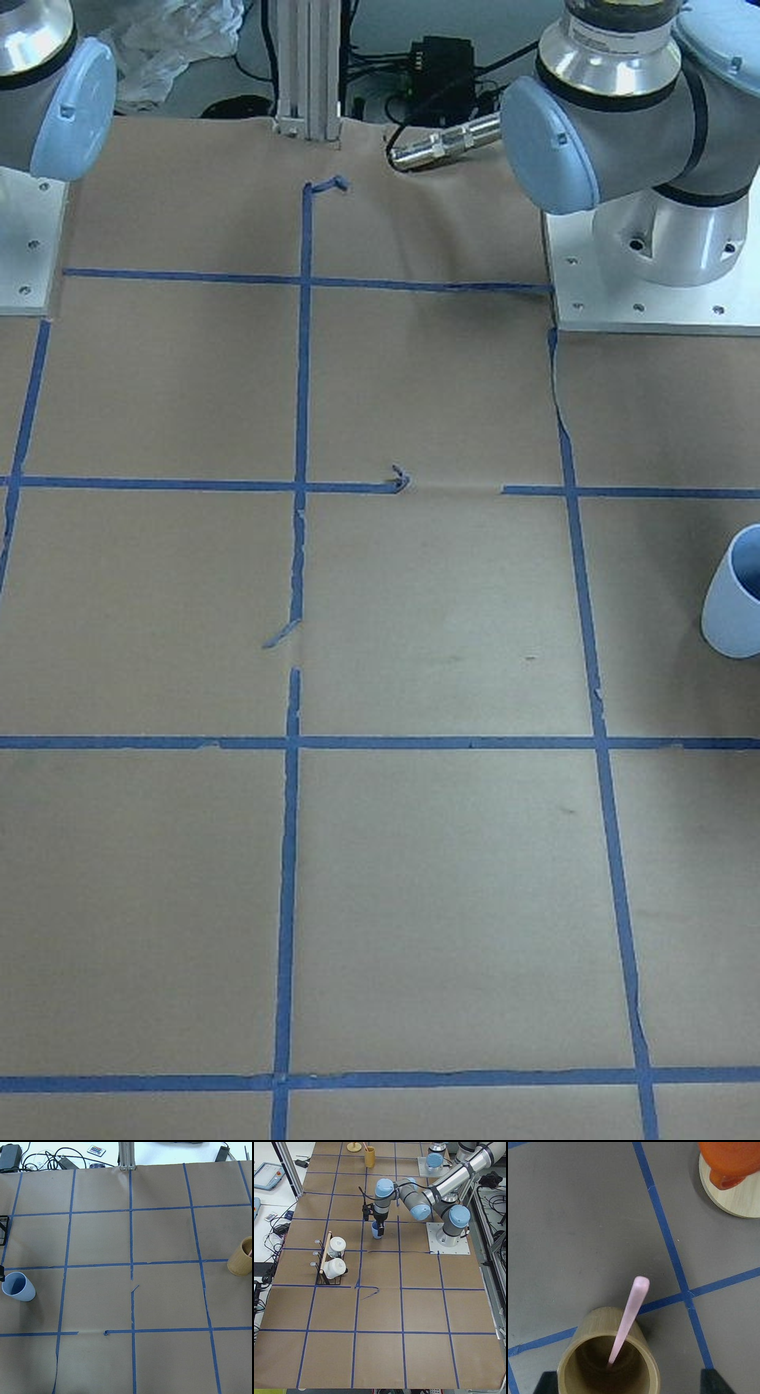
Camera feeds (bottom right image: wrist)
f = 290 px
How much do the fingers need to go left or right to get in line with the round wooden stand at x=752, y=1195?
[a] 0.154 metres to the left
[b] 0.154 metres to the right
b
What is the distance between the camera and the round wooden stand at x=752, y=1195?
[a] 0.709 metres
[b] 3.323 metres
[c] 1.535 metres
[d] 0.327 metres
d
How far from the tips of my gripper is the chopstick at x=626, y=1321?
[a] 0.120 metres
[b] 0.021 metres
[c] 0.038 metres
[d] 0.067 metres
c
